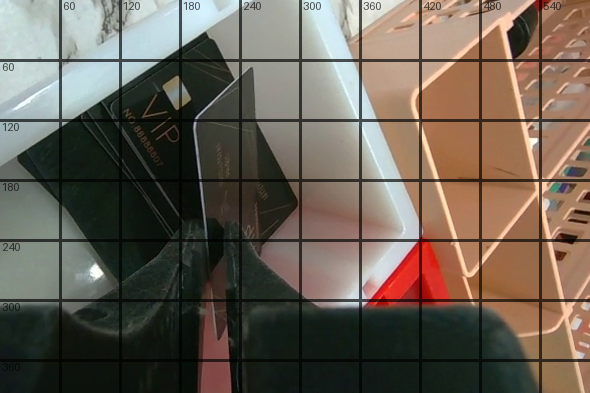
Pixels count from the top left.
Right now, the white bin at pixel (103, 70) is 6.8 centimetres from the gripper tips.
